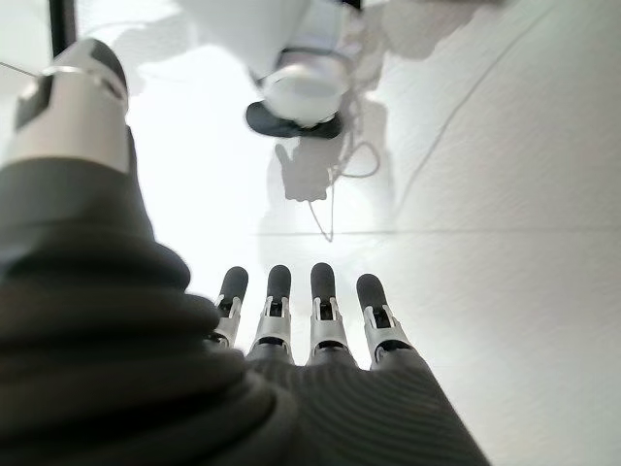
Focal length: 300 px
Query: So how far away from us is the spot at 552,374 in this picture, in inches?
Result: Looks like 23.6 in.
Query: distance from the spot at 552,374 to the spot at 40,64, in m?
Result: They're about 1.089 m apart.
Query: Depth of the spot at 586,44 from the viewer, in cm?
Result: Depth: 55.5 cm.
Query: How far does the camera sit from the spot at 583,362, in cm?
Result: It's roughly 59.5 cm from the lens.
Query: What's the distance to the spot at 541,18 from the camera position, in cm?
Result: Looks like 55.7 cm.
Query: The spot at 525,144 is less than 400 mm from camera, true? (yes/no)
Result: No
